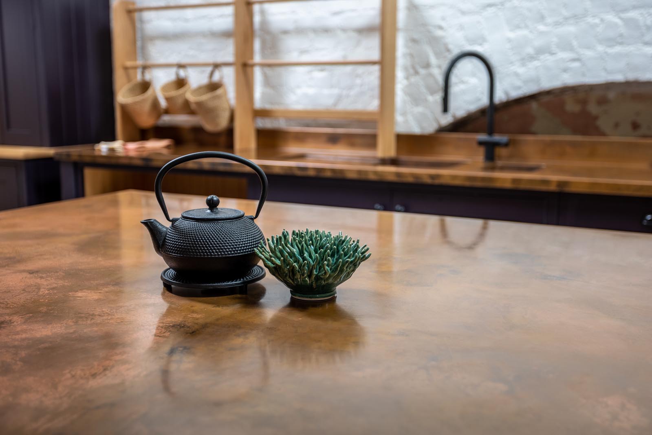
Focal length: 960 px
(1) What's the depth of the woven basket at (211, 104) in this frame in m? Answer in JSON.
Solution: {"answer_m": 3.21}
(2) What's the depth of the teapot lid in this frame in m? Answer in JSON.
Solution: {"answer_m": 1.50}
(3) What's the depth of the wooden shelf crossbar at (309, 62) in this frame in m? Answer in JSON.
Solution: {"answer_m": 3.07}
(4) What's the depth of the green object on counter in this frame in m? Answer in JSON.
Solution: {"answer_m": 1.41}
